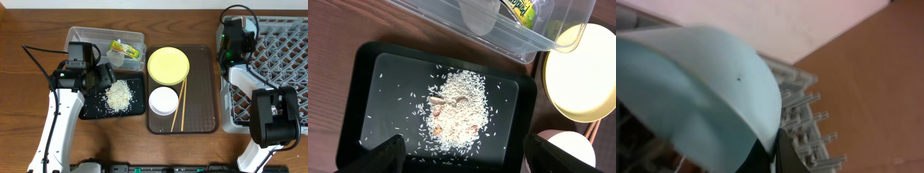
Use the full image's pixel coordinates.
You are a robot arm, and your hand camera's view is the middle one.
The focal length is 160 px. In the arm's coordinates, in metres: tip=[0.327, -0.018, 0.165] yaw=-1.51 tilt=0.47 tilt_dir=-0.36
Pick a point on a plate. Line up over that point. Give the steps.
Plate: at (582, 77)
Going straight down, the gripper lands at: (441, 104)
Error right in the image ≈ 0.280 m
Error up in the image ≈ 0.050 m
Image right, in the arm's axes = (cos(yaw), sin(yaw)) = (cos(-1.51), sin(-1.51)) = (0.061, -0.998)
Image up, in the arm's axes = (-sin(yaw), cos(yaw)) = (0.998, 0.061)
Move = error right × image right + error up × image up = 0.280 × (0.061, -0.998) + 0.050 × (0.998, 0.061) = (0.067, -0.276) m
Target = tip + move = (0.327, -0.018) + (0.067, -0.276) = (0.394, -0.294) m
Length of the move = √(0.067² + (-0.276)²) = 0.284 m
Lined up to begin with (within 0.02 m)? 0.284 ≥ 0.02, so no
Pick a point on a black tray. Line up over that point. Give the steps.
Black tray: at (370, 77)
Going straight down, the gripper lands at: (441, 104)
Error right in the image ≈ -0.111 m
Error up in the image ≈ 0.044 m
Image right, in the arm's axes = (cos(yaw), sin(yaw)) = (cos(-1.51), sin(-1.51)) = (0.061, -0.998)
Image up, in the arm's axes = (-sin(yaw), cos(yaw)) = (0.998, 0.061)
Move = error right × image right + error up × image up = -0.111 × (0.061, -0.998) + 0.044 × (0.998, 0.061) = (0.037, 0.113) m
Target = tip + move = (0.327, -0.018) + (0.037, 0.113) = (0.364, 0.095) m
Length of the move = √(0.037² + 0.113²) = 0.119 m
Lined up to begin with (within 0.02 m)? 0.119 ≥ 0.02, so no
